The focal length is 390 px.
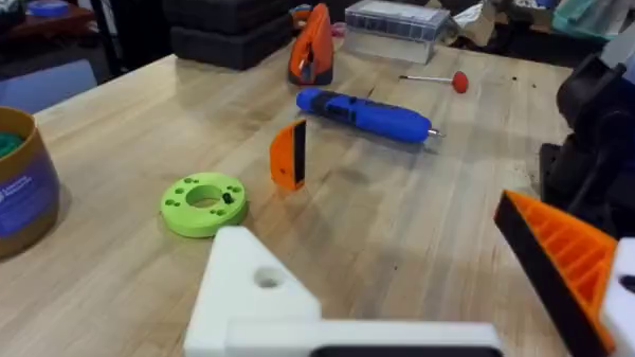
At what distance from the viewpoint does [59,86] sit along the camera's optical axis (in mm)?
1330

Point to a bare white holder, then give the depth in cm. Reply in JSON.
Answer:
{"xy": [252, 298], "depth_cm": 12.2}

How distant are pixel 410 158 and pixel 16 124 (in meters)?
0.45

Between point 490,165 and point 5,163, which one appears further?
point 490,165

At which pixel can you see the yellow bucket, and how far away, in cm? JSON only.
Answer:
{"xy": [8, 181], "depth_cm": 32.5}

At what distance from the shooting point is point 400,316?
324mm

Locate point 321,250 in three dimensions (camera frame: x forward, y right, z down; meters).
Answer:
(0.381, 0.004, 0.071)

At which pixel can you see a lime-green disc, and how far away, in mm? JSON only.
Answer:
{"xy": [203, 203], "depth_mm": 424}

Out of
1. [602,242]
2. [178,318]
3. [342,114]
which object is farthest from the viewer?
[342,114]

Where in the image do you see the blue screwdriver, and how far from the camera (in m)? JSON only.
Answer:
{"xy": [369, 115], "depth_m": 0.543}

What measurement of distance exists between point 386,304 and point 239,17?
57.4cm

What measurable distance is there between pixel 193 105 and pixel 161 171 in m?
0.18

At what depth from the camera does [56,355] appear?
0.28 m

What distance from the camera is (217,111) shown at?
60.6 centimetres

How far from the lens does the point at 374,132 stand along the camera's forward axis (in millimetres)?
563

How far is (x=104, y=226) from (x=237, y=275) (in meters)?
0.33

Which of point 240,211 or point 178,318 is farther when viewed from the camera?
point 240,211

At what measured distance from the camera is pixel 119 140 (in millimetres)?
526

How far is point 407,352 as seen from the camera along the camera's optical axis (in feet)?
0.30

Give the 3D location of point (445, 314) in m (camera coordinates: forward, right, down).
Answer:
(0.328, 0.109, 0.116)

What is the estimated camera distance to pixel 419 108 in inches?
25.38
